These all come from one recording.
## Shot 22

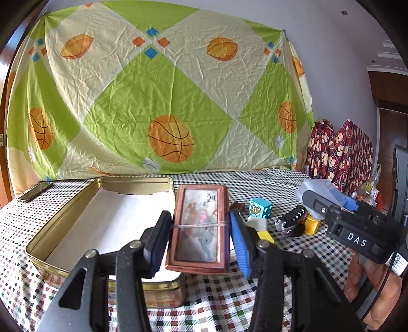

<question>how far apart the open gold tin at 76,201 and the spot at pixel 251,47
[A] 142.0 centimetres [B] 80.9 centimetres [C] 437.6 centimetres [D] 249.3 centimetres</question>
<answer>B</answer>
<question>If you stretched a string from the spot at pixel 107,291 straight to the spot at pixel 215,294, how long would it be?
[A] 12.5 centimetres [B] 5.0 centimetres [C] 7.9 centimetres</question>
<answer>A</answer>
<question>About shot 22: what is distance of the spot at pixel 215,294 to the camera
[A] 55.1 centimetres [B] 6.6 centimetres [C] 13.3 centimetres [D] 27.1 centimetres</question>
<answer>C</answer>
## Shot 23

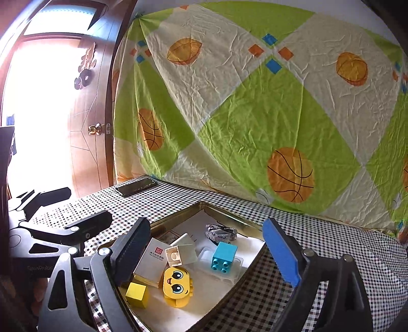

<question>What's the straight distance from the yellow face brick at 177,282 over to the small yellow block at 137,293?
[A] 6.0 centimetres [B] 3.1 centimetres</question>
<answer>A</answer>
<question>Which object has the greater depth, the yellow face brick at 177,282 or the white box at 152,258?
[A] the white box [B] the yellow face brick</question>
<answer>A</answer>
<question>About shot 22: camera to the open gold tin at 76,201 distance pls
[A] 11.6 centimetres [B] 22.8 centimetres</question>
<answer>B</answer>
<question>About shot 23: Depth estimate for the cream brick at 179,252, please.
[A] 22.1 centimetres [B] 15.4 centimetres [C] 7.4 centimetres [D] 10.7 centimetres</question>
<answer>A</answer>
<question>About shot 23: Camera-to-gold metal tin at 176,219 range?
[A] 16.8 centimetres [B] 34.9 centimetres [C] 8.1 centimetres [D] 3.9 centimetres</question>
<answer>B</answer>
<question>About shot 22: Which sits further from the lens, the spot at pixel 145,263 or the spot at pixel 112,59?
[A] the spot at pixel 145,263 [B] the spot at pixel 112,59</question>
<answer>B</answer>
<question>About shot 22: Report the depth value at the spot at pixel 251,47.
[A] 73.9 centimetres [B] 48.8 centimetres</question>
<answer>B</answer>
